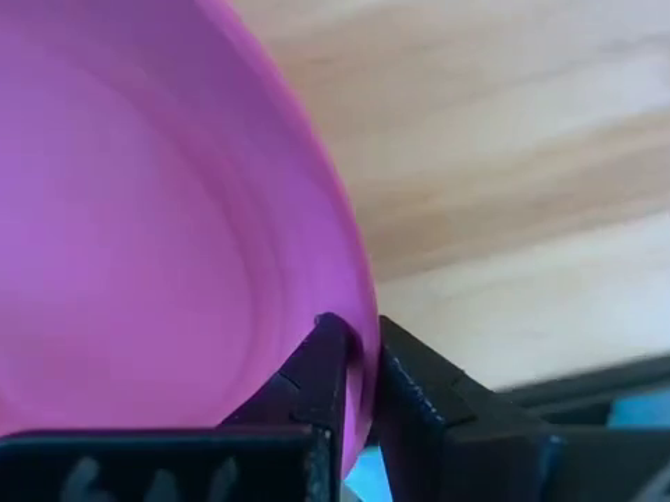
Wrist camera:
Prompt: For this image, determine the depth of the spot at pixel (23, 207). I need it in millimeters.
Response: That's 117 mm.

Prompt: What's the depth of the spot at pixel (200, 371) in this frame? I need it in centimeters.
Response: Depth: 14.1 cm.

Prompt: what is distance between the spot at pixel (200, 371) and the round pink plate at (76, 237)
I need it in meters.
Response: Around 0.054 m, point to point.

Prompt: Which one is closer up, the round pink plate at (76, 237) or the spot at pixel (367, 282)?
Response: Looks like the spot at pixel (367, 282).

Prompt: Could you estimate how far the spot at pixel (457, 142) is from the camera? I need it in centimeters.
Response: Somewhere near 11.8 cm.

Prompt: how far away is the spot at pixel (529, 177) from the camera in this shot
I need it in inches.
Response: Maybe 4.9 in.

